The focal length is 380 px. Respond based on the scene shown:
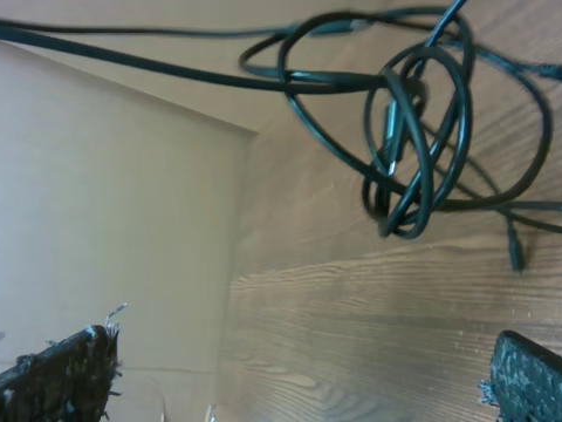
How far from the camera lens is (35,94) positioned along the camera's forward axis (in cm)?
88.0

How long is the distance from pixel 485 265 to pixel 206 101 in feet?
2.470

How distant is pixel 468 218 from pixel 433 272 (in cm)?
6.3

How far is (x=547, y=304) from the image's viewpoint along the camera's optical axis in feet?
0.843

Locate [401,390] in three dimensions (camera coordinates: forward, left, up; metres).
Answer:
(0.370, -0.120, -0.180)

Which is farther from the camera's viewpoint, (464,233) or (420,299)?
(420,299)

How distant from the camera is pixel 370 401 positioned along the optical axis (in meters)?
0.407

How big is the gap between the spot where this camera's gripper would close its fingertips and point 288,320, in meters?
0.557

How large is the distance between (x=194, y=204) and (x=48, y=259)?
33.2 cm

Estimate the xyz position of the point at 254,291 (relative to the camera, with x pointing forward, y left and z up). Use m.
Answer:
(0.806, 0.053, -0.168)

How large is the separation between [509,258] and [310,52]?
1.733ft

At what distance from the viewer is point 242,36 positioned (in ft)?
2.206

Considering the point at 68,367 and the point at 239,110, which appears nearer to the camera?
the point at 68,367

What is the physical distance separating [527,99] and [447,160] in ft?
0.298

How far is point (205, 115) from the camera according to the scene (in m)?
1.037

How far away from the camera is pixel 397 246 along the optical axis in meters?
0.419

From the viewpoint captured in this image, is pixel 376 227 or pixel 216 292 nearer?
pixel 376 227

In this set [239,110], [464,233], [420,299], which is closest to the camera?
[464,233]

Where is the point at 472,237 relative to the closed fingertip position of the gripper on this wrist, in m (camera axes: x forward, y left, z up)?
(0.233, -0.165, 0.011)

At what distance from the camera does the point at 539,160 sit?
0.900 feet

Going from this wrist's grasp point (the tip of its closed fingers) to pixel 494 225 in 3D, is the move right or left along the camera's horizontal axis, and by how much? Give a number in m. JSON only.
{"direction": "right", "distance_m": 0.175}

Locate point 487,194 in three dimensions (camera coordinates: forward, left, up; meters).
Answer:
(0.322, -0.183, 0.015)

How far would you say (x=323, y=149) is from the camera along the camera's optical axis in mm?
643

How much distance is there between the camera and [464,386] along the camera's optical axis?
0.306m

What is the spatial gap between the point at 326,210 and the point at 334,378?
0.240m

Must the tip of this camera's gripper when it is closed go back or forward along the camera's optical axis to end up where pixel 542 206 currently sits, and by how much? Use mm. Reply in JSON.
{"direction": "forward", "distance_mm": 179}

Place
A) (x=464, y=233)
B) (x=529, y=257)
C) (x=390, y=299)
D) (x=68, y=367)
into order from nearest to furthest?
(x=68, y=367)
(x=529, y=257)
(x=464, y=233)
(x=390, y=299)
